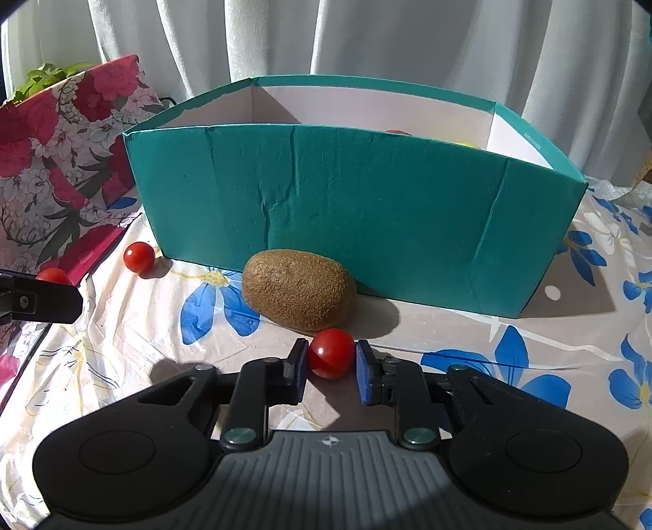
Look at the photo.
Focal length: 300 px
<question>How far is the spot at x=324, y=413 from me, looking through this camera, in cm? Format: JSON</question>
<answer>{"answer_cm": 14.4}</answer>
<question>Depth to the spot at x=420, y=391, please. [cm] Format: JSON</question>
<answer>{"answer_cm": 7.4}</answer>
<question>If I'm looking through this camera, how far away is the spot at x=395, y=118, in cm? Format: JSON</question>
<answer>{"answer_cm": 29.7}</answer>
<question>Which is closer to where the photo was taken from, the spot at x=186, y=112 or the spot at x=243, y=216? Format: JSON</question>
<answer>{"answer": "spot at x=243, y=216"}</answer>
